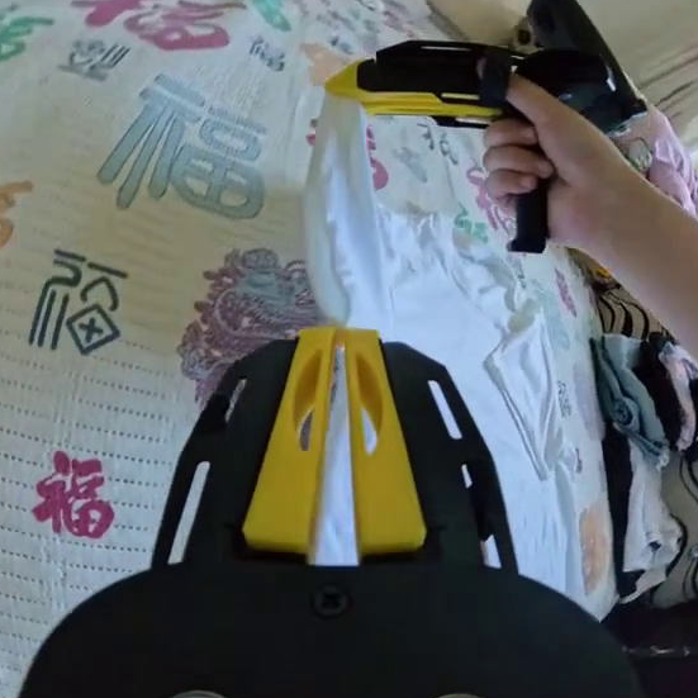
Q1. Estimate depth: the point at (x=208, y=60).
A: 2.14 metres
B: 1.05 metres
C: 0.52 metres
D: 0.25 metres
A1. D

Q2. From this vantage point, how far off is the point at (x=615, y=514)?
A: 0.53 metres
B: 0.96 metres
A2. A

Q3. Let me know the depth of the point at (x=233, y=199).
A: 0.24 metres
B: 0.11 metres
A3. A

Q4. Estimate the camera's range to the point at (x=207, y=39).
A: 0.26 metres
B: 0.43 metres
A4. A

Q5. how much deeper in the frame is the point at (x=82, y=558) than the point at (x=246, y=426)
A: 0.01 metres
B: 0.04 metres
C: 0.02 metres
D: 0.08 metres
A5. B

